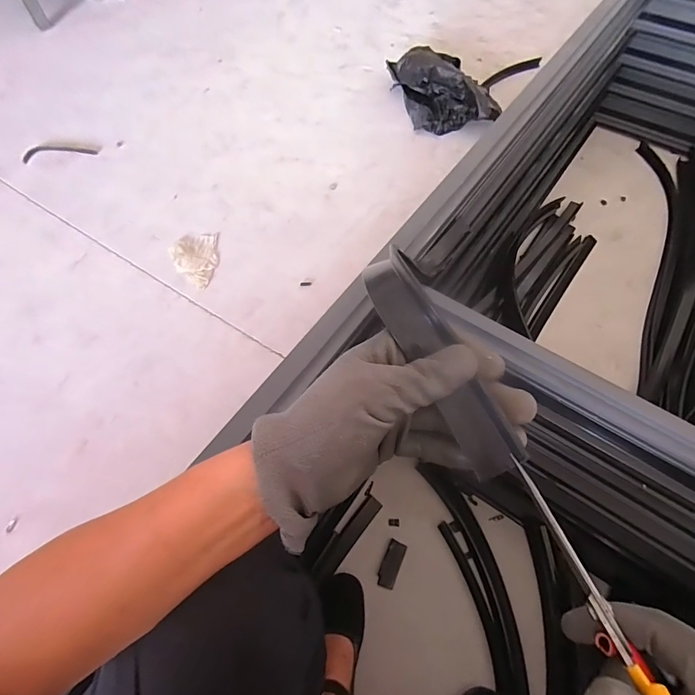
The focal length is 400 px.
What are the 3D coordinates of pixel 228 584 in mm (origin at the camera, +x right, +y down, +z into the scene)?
(-79, 159, 266)

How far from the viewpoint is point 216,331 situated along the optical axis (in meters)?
0.901

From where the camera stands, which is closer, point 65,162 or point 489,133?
point 489,133

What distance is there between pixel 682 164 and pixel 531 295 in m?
0.731

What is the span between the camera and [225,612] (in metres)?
0.267

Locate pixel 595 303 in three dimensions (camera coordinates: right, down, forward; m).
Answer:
(0.576, -0.099, 0.911)

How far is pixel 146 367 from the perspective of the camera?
0.876 meters

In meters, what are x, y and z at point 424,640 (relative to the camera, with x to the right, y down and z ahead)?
(0.121, 0.459, 0.607)

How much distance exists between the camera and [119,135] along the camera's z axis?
4.266ft

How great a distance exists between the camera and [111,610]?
0.211 meters

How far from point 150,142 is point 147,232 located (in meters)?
0.403

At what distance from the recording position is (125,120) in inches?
52.31

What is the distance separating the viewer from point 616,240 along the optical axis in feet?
3.341

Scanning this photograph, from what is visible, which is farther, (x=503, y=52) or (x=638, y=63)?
(x=503, y=52)

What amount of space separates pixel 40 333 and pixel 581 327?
1.199 m

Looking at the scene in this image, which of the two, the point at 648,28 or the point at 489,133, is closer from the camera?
the point at 489,133

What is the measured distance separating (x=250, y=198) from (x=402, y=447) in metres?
1.028

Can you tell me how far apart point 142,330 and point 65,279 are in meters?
0.255

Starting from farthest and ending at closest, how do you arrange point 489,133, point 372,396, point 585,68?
point 585,68 > point 489,133 > point 372,396

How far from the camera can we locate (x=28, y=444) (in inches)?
32.18

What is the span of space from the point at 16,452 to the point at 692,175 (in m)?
1.797

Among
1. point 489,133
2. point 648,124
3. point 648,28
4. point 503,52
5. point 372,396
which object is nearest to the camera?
point 372,396

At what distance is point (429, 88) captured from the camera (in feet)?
4.068
